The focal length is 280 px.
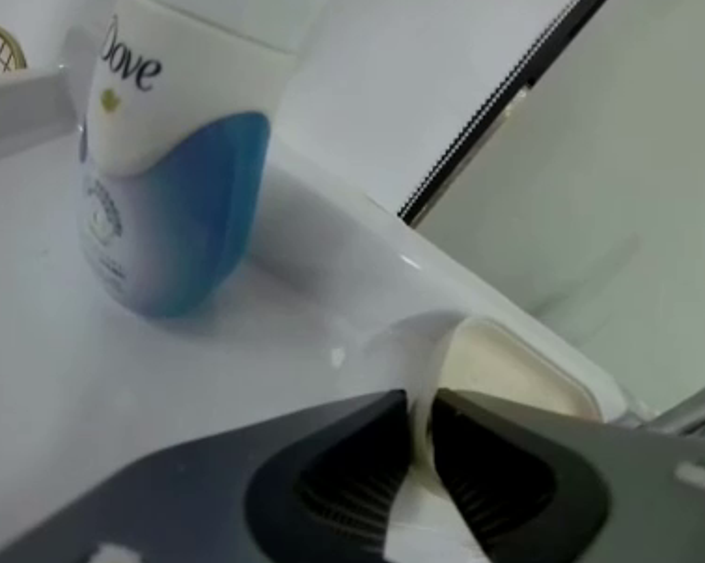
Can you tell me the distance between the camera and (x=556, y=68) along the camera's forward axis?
0.564 feet

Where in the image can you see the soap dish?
[510,375]

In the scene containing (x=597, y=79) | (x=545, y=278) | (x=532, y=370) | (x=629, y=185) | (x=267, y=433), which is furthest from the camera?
(x=545, y=278)

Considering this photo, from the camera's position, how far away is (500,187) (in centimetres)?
25.2

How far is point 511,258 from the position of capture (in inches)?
11.29

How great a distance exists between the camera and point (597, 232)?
0.237m

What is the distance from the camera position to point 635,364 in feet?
0.987

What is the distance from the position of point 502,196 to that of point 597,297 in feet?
0.626

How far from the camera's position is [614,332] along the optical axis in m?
0.288

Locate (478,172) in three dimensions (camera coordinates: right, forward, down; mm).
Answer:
(125, 251, -111)

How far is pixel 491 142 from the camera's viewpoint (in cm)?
23.2

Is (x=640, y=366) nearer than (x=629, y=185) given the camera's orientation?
No

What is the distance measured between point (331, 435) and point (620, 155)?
13.47 inches

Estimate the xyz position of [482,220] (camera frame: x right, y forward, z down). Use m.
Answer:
(0.139, 0.276, -0.065)

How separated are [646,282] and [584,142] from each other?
0.209 m

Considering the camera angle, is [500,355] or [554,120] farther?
[554,120]

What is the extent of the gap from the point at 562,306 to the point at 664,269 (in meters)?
0.151

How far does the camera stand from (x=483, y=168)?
24.7cm
